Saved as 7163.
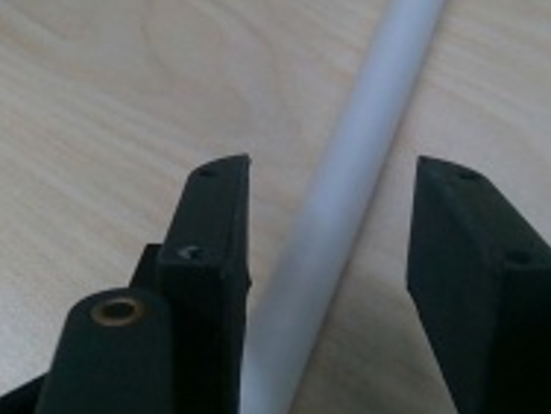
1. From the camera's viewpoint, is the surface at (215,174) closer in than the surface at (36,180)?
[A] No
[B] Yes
B
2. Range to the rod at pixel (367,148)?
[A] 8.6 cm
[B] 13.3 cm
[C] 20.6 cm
B
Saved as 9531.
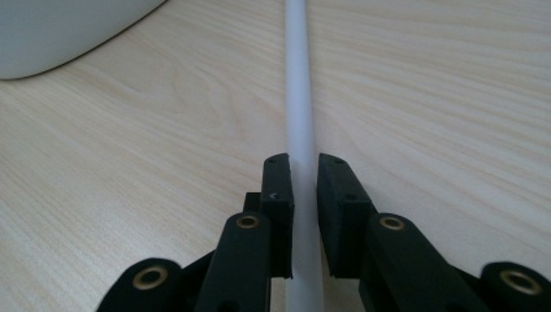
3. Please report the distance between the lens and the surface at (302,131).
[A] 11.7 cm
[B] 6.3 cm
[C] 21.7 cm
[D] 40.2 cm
A
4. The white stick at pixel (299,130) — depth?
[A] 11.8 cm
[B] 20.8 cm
A
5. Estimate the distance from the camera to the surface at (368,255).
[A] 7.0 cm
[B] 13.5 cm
A
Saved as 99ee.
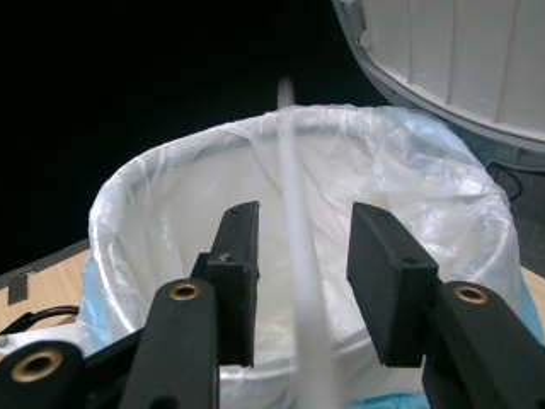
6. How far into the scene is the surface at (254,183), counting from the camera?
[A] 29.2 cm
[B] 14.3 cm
A
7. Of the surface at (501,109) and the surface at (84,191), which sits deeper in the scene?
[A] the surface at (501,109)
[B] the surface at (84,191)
B
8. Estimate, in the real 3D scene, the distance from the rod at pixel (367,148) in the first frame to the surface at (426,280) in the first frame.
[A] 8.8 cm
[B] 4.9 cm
B
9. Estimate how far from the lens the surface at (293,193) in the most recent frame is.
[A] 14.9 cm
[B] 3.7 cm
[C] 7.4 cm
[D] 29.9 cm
D
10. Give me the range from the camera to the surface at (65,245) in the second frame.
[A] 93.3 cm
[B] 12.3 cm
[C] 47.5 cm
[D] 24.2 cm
B
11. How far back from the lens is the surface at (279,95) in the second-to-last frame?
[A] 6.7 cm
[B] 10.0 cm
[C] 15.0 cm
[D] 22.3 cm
C
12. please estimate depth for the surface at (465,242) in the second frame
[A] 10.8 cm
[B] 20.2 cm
A
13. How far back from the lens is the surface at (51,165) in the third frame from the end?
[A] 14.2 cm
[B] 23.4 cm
A
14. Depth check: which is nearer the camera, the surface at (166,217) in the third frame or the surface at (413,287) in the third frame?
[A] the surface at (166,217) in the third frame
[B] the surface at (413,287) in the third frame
B
